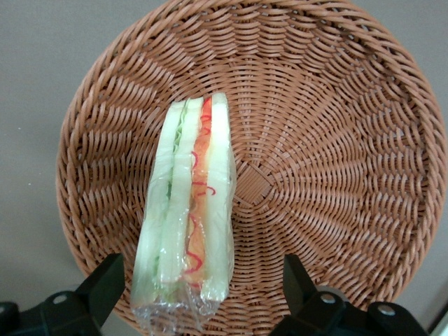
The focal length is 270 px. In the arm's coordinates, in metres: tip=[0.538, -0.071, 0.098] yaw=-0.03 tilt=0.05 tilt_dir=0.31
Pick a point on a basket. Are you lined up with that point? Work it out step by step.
Basket: at (339, 141)
Where the gripper would land: (205, 258)
Gap right in the picture ≈ 0.117 m
Gap up in the picture ≈ 0.066 m
Picture right, in the arm's axes = (cos(yaw), sin(yaw)) = (cos(-0.03), sin(-0.03)) = (1.000, -0.030)
Picture up, in the arm's axes = (-sin(yaw), cos(yaw)) = (0.030, 1.000)
Move = gap right × picture right + gap up × picture up = 0.117 × (1.000, -0.030) + 0.066 × (0.030, 1.000) = (0.119, 0.062) m
Goal = tip + move = (0.538, -0.071) + (0.119, 0.062) = (0.657, -0.009) m
Distance to move = √(0.119² + 0.062²) = 0.134 m
Lined up (within 0.02 m)? 0.134 ≥ 0.02, so no
